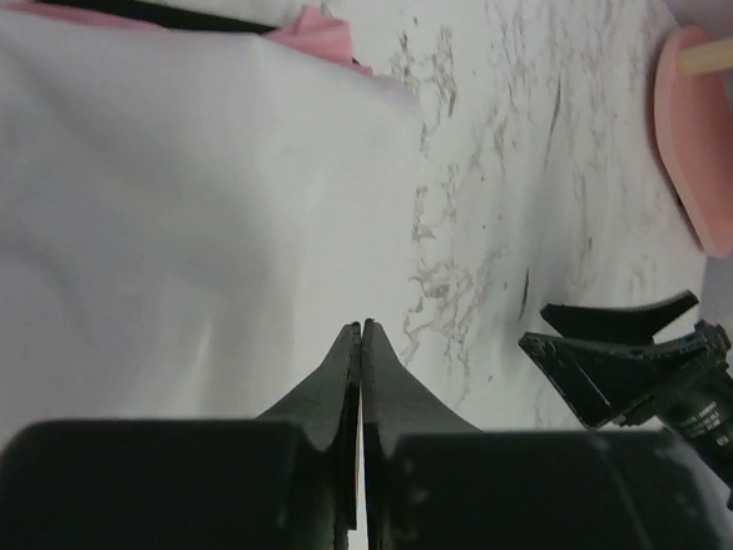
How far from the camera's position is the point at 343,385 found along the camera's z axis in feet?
0.317

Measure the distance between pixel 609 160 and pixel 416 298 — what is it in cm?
31.7

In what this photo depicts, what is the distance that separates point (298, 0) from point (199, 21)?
65 mm

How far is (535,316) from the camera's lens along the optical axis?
0.452 m

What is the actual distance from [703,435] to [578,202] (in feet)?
0.772

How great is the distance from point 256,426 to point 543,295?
0.455m

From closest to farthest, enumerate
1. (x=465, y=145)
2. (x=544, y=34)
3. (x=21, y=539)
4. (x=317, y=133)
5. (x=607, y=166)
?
(x=21, y=539) → (x=317, y=133) → (x=465, y=145) → (x=544, y=34) → (x=607, y=166)

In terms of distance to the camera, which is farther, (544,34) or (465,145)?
(544,34)

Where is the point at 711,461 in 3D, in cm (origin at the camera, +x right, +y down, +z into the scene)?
(24.7, 13.4, 35.0)

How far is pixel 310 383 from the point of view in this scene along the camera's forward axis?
98 millimetres

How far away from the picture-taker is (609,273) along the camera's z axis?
0.546m

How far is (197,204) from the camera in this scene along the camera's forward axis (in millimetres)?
178

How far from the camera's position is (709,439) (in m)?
0.344

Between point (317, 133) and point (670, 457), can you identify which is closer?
point (670, 457)

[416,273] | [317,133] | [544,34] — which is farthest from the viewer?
[544,34]

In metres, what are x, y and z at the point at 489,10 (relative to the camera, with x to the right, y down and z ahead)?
(0.094, -0.202, 0.370)

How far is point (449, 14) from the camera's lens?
0.343 meters

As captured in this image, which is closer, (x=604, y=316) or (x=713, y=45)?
(x=604, y=316)

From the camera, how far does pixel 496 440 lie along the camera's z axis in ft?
0.114

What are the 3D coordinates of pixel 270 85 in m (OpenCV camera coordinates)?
(-0.036, -0.071, 0.184)

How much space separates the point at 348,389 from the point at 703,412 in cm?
35.2

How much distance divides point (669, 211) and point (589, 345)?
409mm

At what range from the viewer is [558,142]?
17.76 inches
